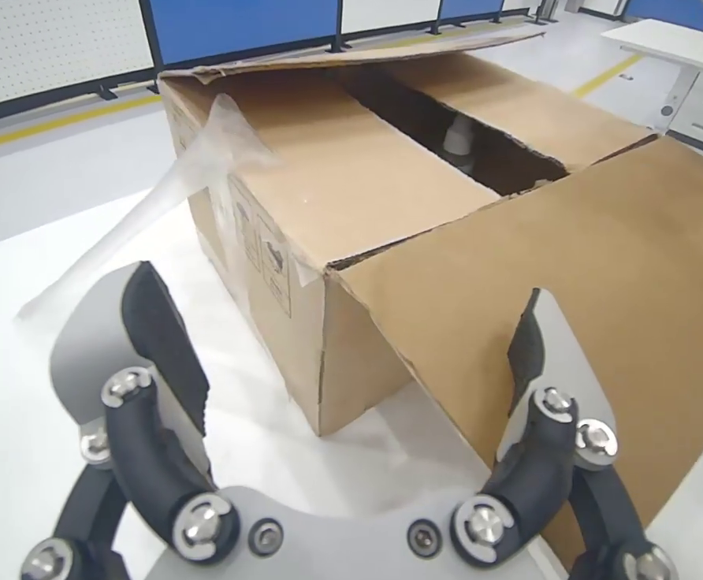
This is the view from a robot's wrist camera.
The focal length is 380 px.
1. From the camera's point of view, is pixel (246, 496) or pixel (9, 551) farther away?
pixel (9, 551)
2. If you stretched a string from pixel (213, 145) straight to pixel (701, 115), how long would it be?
roughly 324.5 cm
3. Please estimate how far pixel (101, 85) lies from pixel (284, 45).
roughly 126.8 cm
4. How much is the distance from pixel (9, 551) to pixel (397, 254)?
roughly 27.7 cm
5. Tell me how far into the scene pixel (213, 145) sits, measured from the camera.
roughly 19.6 cm
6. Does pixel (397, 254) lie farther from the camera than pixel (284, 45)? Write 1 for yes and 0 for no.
0
